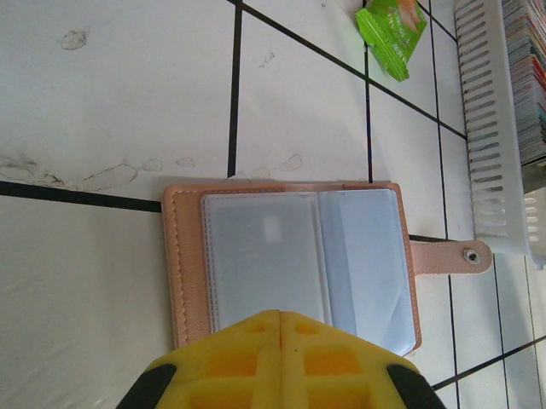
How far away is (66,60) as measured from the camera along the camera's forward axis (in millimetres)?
107

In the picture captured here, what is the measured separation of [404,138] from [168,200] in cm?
18.5

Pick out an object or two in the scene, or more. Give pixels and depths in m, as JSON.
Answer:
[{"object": "green packet", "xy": [391, 34], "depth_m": 0.214}, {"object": "wallet", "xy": [183, 256], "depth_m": 0.118}]

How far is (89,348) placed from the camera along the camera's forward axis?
0.333 ft

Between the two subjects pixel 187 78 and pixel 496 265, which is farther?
pixel 496 265

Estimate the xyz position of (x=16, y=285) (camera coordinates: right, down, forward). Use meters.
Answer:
(-0.070, 0.022, 0.092)

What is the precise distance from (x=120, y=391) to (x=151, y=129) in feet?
0.29

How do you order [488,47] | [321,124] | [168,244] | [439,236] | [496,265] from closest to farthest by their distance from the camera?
1. [168,244]
2. [321,124]
3. [439,236]
4. [488,47]
5. [496,265]

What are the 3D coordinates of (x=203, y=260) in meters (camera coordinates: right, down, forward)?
(-0.024, 0.019, 0.122)

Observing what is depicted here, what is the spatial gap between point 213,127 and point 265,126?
2.8cm

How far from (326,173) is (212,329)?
3.95 inches

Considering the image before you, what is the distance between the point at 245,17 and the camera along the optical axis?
6.20 inches

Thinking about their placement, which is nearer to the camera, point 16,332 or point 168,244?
point 16,332

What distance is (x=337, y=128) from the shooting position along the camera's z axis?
0.19 meters

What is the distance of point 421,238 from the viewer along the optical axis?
0.24 meters

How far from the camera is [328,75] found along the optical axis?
0.19m

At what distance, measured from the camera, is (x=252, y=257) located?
13.3cm

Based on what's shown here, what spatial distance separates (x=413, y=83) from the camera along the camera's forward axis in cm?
25.8
